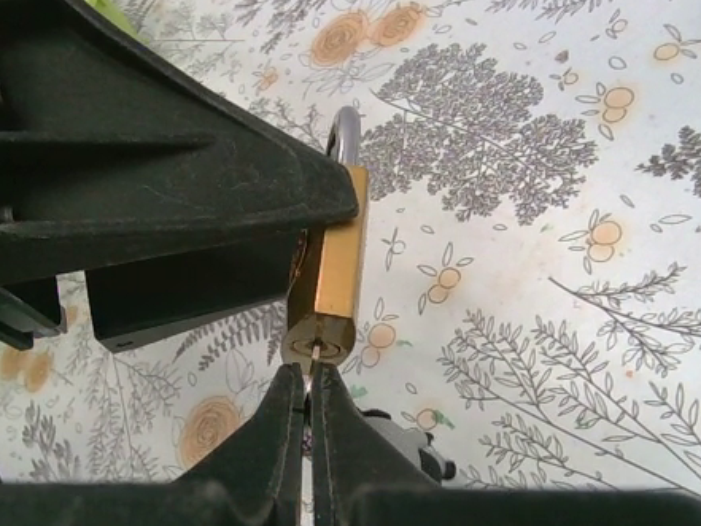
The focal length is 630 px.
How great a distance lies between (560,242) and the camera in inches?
9.38

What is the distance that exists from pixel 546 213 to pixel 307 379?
0.482 feet

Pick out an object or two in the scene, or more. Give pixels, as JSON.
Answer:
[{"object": "thin key", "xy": [309, 371]}]

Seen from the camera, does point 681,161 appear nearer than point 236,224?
No

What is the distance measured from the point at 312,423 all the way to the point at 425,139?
217 mm

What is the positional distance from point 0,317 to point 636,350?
0.19 meters

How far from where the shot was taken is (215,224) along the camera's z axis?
0.13 metres

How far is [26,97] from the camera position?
0.14 metres

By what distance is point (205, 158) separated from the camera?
0.14m

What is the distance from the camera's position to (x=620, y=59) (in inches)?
10.27

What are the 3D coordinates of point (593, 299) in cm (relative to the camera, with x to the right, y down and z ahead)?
(8.4, 1.3, 22.1)

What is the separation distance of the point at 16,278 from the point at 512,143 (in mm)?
207

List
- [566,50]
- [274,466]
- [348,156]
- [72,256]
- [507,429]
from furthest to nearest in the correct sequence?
[566,50] > [507,429] > [348,156] > [72,256] > [274,466]

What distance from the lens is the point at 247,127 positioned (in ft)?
0.47

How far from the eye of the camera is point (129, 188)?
0.437ft

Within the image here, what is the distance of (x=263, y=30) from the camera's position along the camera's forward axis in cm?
42.7

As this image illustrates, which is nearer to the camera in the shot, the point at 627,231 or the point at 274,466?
the point at 274,466

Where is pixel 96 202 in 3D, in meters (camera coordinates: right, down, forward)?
(-0.054, -0.013, 0.131)
